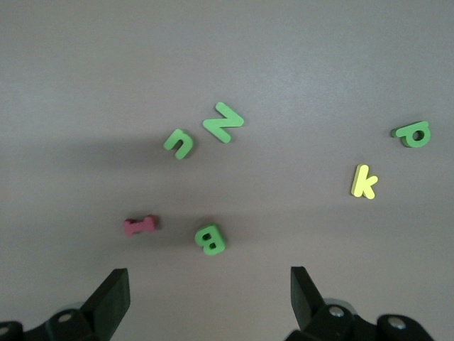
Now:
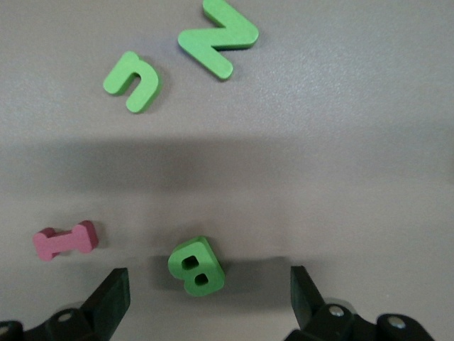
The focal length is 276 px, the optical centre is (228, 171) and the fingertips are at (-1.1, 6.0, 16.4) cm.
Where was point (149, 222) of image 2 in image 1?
[185, 215]
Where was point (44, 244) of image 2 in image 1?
[128, 227]
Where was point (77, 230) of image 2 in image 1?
[146, 220]
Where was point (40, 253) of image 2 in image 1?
[126, 232]
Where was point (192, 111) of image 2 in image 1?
[209, 158]
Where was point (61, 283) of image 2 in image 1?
[135, 248]
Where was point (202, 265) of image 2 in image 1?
[213, 238]
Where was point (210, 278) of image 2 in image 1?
[217, 245]
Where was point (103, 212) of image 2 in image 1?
[160, 210]
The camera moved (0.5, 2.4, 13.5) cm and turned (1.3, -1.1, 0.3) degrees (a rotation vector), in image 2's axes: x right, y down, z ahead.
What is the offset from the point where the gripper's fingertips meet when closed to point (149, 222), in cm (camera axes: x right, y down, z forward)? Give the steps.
In image 1: (185, 215)
Lens distortion: small
Without the rotation = (185, 215) rotated by (-1.3, 1.1, -0.3) degrees = (191, 222)
Shift in x = 191 - 149 = 42 px
Pixels from centre = 191 - 228 = -37 px
Depth = (focal length * move right - pixels from centre * move ahead) / shift = (276 * 0.5 - (-37) * 13.5) / 42 = (138 - (-499.5)) / 42 = 637.5 / 42 = 15.2 cm
Right of the camera = (x - centre x) * depth / focal length = (149 - 228) * 15.2 / 276 = -4.4 cm
Down from the camera = (y - centre y) * depth / focal length = (222 - 171) * 15.2 / 276 = 2.8 cm
From the fingertips = (right, down, depth) - fingertips = (-4.4, 2.8, 15.2) - (-1.1, 6.0, 16.4) = (-3.3, -3.2, -1.2) cm
Would closing now pinch that exact spot? no
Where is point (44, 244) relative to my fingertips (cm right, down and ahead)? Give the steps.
In image 1: (128, 227)
Lens distortion: small
Without the rotation = (128, 227) rotated by (-1.3, 1.1, -0.3) degrees = (134, 234)
Shift in x = 134 - 44 = 90 px
Pixels from centre = 134 - 228 = -94 px
Depth = (focal length * move right - pixels from centre * move ahead) / shift = (276 * 0.5 - (-94) * 13.5) / 90 = (138 - (-1269)) / 90 = 1407 / 90 = 15.6 cm
Right of the camera = (x - centre x) * depth / focal length = (44 - 228) * 15.6 / 276 = -10.4 cm
Down from the camera = (y - centre y) * depth / focal length = (244 - 171) * 15.6 / 276 = 4.1 cm
From the fingertips = (right, down, depth) - fingertips = (-10.4, 4.1, 15.6) - (-1.1, 6.0, 16.4) = (-9.3, -1.9, -0.8) cm
Would closing now pinch that exact spot? no
